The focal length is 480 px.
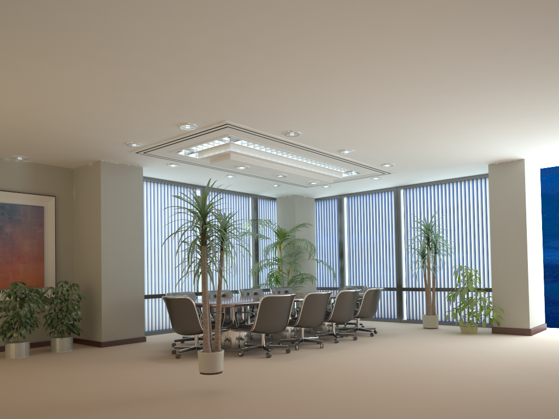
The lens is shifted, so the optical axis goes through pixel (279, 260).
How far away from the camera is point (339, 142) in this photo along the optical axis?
702cm

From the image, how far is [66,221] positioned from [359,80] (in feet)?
19.1

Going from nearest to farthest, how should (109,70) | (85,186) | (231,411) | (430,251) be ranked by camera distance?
1. (231,411)
2. (109,70)
3. (85,186)
4. (430,251)

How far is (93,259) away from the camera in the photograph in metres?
7.95

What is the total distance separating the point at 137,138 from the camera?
21.9 ft

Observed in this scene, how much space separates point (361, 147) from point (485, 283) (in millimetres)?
4295

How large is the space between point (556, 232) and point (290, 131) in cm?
3065

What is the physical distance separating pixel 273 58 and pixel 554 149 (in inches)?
222

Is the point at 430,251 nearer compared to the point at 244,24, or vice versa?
the point at 244,24

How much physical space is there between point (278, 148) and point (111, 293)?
3.60m

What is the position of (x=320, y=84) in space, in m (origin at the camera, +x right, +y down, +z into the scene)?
(0.41, -1.78, 4.88)

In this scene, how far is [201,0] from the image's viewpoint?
334cm

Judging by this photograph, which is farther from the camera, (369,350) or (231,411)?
(369,350)

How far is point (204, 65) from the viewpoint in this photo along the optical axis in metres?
4.37

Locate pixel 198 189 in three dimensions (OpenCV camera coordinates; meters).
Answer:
(-1.73, -1.53, 10.32)

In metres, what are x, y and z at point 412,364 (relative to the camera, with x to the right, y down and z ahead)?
(1.62, 1.27, 5.86)

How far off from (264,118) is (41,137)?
123 inches

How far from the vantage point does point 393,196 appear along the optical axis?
11.0 m

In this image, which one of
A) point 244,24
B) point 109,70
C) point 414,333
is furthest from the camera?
point 414,333

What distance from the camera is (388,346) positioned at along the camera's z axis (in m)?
7.30

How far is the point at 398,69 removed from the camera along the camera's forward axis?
4.53 m

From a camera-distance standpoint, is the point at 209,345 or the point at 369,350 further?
the point at 369,350

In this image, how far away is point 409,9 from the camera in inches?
138
